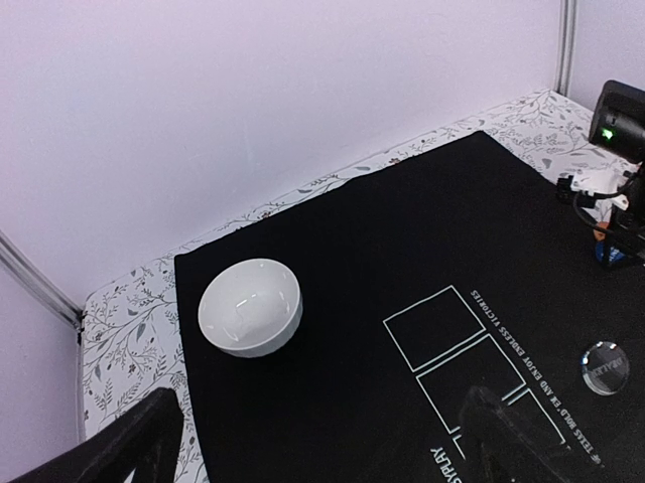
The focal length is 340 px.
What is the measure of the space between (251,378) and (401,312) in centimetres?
18.7

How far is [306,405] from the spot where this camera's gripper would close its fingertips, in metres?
0.265

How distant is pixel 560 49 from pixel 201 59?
78.1cm

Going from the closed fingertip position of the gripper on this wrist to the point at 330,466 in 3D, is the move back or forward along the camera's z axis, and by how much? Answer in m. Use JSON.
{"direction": "forward", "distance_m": 0.185}

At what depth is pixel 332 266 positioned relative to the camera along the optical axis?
0.447 m

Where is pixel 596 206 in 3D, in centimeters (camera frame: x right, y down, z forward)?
(42.2, -4.6, 40.2)

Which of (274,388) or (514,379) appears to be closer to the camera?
(514,379)

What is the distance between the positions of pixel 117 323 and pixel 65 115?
0.318 metres

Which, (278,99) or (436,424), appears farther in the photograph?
(278,99)

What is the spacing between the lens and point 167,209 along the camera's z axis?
0.501m

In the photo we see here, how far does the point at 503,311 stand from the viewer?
34.6 centimetres

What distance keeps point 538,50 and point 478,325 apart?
2.114 feet

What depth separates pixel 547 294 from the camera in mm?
342

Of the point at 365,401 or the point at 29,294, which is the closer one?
the point at 365,401

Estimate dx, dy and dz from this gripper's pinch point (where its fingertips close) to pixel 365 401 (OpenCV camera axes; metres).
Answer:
(0.047, 0.115, 0.224)

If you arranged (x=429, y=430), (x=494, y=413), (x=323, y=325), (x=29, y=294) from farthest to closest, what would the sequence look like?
1. (x=29, y=294)
2. (x=323, y=325)
3. (x=429, y=430)
4. (x=494, y=413)

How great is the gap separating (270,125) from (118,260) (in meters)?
0.337

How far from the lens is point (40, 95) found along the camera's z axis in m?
0.314

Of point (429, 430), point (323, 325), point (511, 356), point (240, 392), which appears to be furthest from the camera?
point (323, 325)

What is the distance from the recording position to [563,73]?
623mm

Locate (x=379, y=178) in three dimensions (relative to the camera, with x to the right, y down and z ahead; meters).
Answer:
(0.099, -0.095, 0.546)

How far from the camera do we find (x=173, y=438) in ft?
0.284

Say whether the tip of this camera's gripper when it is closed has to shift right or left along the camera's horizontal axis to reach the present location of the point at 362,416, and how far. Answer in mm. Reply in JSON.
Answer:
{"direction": "right", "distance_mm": 43}

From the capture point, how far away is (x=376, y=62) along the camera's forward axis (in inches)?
19.02

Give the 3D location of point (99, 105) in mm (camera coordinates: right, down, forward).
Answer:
(-285, -172, 362)

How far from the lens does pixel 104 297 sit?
507 mm

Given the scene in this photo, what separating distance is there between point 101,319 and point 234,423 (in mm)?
309
